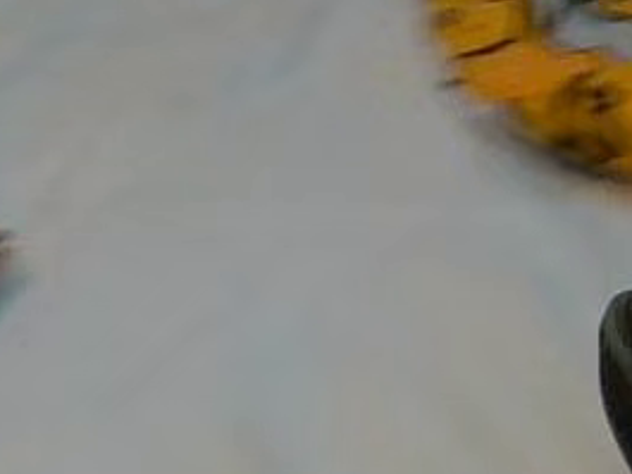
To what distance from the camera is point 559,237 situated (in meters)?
0.390

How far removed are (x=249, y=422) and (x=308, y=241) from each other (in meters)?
0.105

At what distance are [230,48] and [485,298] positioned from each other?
0.279 m

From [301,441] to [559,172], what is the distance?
0.629 feet

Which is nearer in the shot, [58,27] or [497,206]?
[497,206]

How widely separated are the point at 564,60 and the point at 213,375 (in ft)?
0.858

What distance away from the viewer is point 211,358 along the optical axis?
335 mm

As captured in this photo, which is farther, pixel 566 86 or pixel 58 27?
pixel 58 27

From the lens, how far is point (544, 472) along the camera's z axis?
29.0 centimetres

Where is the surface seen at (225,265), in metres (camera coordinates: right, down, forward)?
(-0.037, 0.012, 0.382)

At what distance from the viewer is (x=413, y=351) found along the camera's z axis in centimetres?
33.7

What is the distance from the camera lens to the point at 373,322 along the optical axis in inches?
13.76

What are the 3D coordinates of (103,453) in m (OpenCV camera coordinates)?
(-0.067, 0.068, 0.298)

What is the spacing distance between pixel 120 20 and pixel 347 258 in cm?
31.7

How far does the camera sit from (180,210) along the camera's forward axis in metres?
0.418

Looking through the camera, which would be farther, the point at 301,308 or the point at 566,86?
the point at 566,86

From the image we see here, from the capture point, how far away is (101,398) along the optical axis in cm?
31.8

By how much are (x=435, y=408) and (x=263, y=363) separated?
60 mm

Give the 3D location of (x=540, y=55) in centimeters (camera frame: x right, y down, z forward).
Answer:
(11.3, -9.2, 50.6)

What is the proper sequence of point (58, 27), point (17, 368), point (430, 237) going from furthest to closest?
point (58, 27) → point (430, 237) → point (17, 368)

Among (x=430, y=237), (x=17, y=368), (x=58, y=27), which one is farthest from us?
(x=58, y=27)

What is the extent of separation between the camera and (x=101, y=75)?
1.801ft

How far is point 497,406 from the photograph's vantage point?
314 mm
